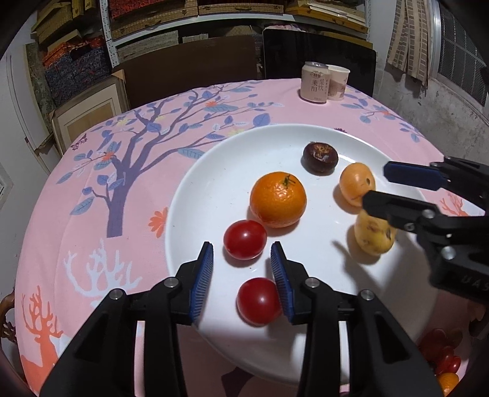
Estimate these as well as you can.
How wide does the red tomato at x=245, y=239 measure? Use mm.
Somewhere near 30 millimetres.

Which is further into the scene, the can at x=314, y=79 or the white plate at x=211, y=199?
Farther: the can

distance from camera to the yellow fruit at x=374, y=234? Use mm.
It's about 117 millimetres away.

